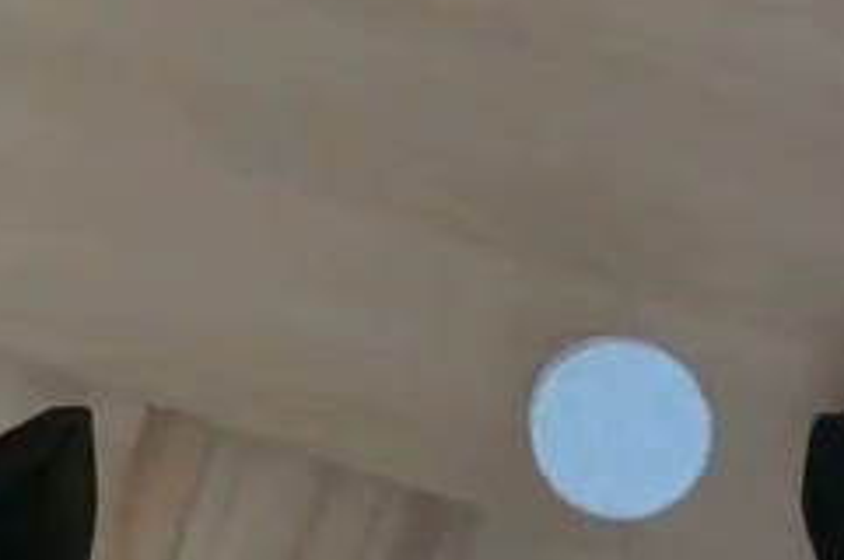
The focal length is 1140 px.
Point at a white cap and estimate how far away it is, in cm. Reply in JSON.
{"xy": [618, 411], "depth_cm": 24.0}
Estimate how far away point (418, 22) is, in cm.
32.7
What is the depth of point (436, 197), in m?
0.325
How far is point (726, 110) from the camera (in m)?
0.314
